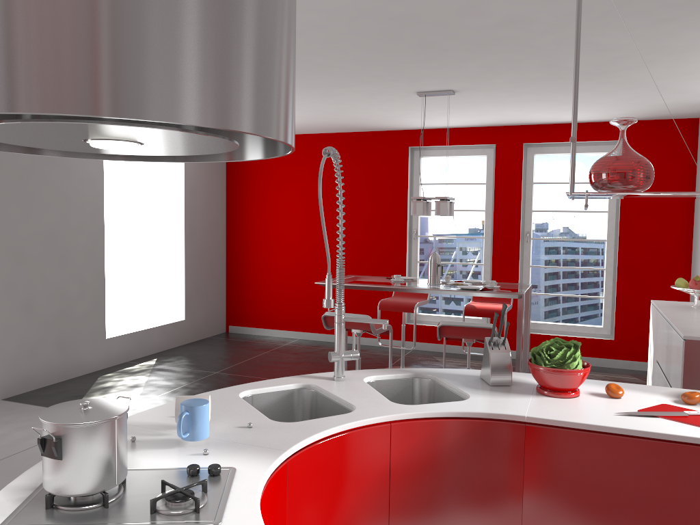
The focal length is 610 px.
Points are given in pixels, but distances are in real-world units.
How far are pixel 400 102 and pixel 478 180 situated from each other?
186 centimetres

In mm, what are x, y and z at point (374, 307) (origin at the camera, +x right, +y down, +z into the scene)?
(296, 555, 7399)

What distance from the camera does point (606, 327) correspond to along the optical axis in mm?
6569

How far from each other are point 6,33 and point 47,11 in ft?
0.19

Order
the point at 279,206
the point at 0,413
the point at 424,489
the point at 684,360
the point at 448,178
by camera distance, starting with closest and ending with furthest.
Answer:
the point at 424,489 → the point at 684,360 → the point at 0,413 → the point at 448,178 → the point at 279,206

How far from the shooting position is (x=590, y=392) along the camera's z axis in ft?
7.62

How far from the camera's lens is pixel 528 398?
223cm

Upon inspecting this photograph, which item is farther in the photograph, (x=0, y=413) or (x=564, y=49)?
(x=0, y=413)

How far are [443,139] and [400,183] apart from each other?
71cm

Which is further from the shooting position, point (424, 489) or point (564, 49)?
point (564, 49)

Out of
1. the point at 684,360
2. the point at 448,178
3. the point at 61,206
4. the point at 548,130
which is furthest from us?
the point at 448,178

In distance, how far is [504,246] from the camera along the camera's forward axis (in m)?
6.80

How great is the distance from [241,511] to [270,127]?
0.86 m

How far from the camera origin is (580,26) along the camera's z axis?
7.81 feet

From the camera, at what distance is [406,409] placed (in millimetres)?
2083

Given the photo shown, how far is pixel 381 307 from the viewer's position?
236 inches

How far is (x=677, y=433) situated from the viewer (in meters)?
1.88

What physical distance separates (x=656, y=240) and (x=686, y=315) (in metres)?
2.12

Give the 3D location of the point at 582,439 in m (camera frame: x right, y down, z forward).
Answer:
(0.75, 0.57, 1.97)

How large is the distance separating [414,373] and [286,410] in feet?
1.88

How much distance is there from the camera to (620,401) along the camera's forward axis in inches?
87.0

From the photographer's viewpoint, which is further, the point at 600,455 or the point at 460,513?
the point at 460,513

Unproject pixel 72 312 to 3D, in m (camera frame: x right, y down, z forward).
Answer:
(-2.61, 0.47, 5.69)
